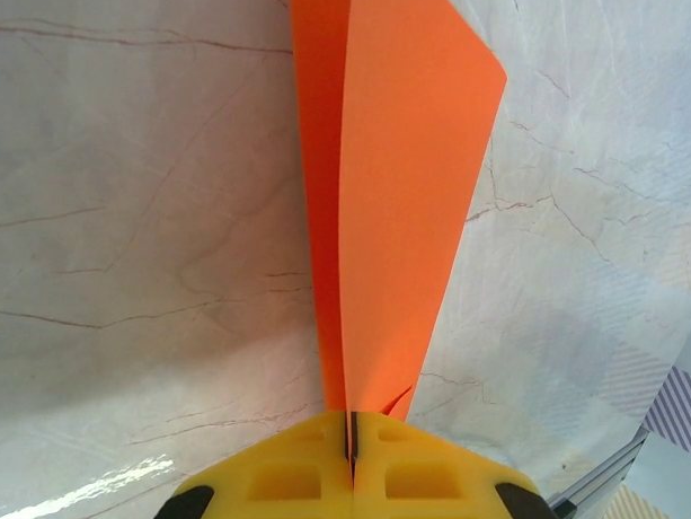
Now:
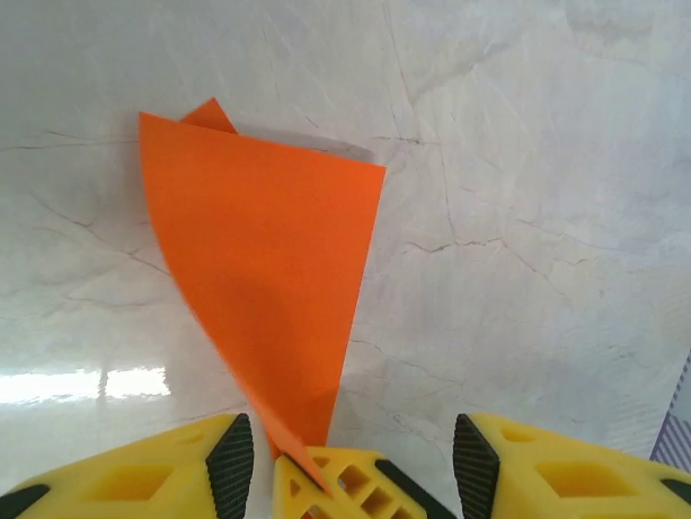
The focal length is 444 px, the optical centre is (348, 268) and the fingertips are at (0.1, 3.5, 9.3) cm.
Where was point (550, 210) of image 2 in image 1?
[614, 153]
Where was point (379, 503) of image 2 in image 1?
out of view
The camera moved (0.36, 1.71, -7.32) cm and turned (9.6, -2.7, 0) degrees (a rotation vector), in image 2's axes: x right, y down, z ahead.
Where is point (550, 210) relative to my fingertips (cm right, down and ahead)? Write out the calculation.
Same point in image 1: (614, 153)
Lens distortion: small
With the camera's turn undone = (614, 153) rotated by (-9.6, 2.7, 0) degrees = (635, 228)
Parallax in x = 635 - 550 = 85 px
Pixels from centre = 635 - 348 = 287 px
Depth = (focal length * move right - pixels from centre * move ahead) / parallax = (444 * 0.36 - 287 * (-7.32)) / 85 = (159.84 - (-2100.84)) / 85 = 2260.68 / 85 = 26.6 cm
Right of the camera = (x - centre x) * depth / focal length = (550 - 348) * 26.6 / 444 = 12.1 cm
Down from the camera = (y - centre y) * depth / focal length = (210 - 268) * 26.6 / 444 = -3.5 cm
From the fingertips = (right, down, depth) - fingertips = (12.1, -3.5, 26.6) - (0.1, 3.5, 9.3) = (12.0, -7.0, 17.3) cm
If I closed now, would that point be between the fingertips? no
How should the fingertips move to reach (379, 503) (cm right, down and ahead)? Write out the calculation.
Same point in image 1: out of view, so can't triangulate
Estimated depth ≈ 16.6 cm
Right of the camera = (x - centre x) * depth / focal length = (379 - 348) * 16.6 / 444 = 1.2 cm
Down from the camera = (y - centre y) * depth / focal length = (503 - 268) * 16.6 / 444 = 8.8 cm
From the fingertips = (right, down, depth) - fingertips = (1.2, 8.8, 16.6) - (0.1, 3.5, 9.3) = (1.1, 5.3, 7.3) cm
If I closed now, would that point be between the fingertips? no
